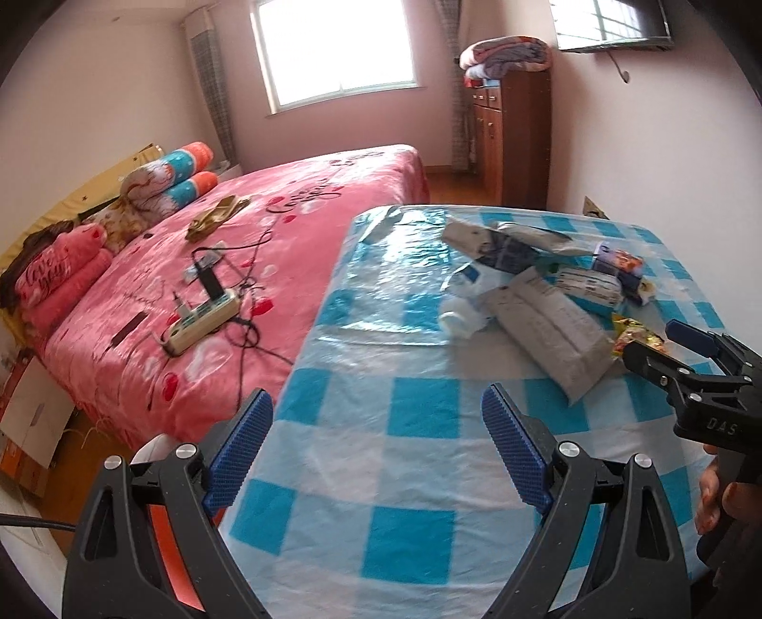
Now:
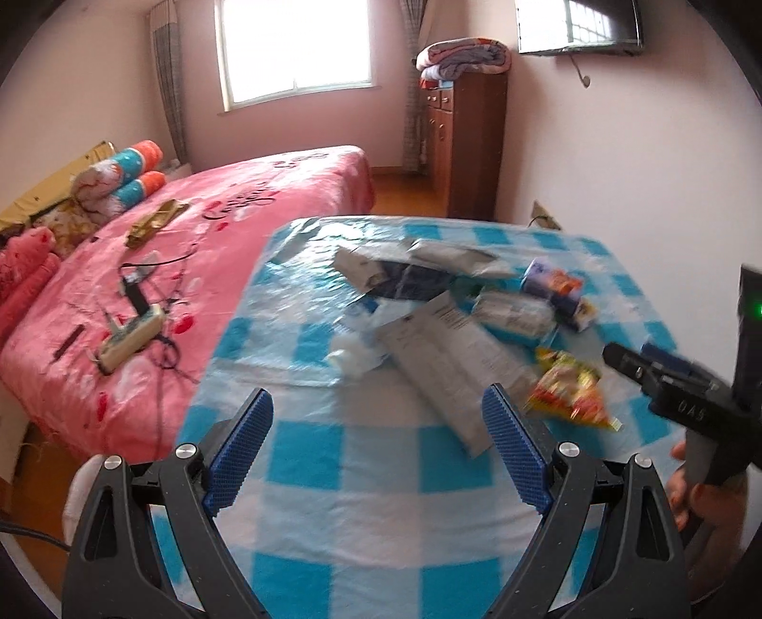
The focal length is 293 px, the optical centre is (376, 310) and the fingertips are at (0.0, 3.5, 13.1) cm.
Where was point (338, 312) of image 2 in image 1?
[438, 283]
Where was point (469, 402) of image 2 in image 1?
[565, 354]
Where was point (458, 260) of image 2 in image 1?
[541, 239]
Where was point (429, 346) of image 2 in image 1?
[527, 309]
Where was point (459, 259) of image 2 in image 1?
[542, 238]
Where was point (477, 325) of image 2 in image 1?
[563, 294]
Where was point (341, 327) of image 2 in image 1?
[447, 295]
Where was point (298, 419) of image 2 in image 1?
[414, 375]
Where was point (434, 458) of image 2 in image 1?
[540, 406]
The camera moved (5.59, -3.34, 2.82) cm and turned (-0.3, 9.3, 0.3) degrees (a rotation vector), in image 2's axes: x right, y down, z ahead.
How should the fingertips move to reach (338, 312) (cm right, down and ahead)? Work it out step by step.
Same point in image 1: (438, 283)
Lens distortion: small
With the camera's turn undone = (438, 283) rotated by (0.3, -9.3, -0.3) degrees = (389, 282)
Shift in x = 389 − 338 = 51 px
Pixels from centre = 389 − 376 = 13 px
Depth = (focal length × move right − pixels from centre × move ahead) ÷ shift = (293 × 5.59 − 13 × 2.82) ÷ 51 = (1637.87 − 36.66) ÷ 51 = 1601.21 ÷ 51 = 31.4 cm
Right of the camera = (x − centre x) × depth ÷ focal length = (338 − 376) × 31.4 ÷ 293 = -4.1 cm
Down from the camera = (y − centre y) × depth ÷ focal length = (312 − 310) × 31.4 ÷ 293 = 0.2 cm
From the fingertips = (right, down, depth) − fingertips = (-4.1, 0.2, 31.4) − (0.0, 3.5, 13.1) = (-4.1, -3.3, 18.3) cm
Would closing now pinch that exact spot? no
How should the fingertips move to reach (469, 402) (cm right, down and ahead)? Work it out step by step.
Same point in image 1: (565, 354)
Lens distortion: noticeable, but triangulation still works here
With the camera's turn undone = (565, 354) rotated by (0.3, -9.3, -0.3) degrees = (504, 348)
Shift in y = 348 − 402 = -54 px
Pixels from centre = 348 − 310 = 38 px
Depth = (focal length × move down − pixels from centre × move ahead) ÷ shift = (293 × (-3.34) − 38 × 2.82) ÷ (-54) = (-978.62 − 107.16) ÷ (-54) = -1085.78 ÷ (-54) = 20.1 cm
Right of the camera ≈ 6.9 cm
Down from the camera ≈ 6.8 cm
From the fingertips = (right, down, depth) − fingertips = (6.9, 6.8, 20.1) − (0.0, 3.5, 13.1) = (6.9, 3.3, 7.0) cm
Would closing now pinch that exact spot? no
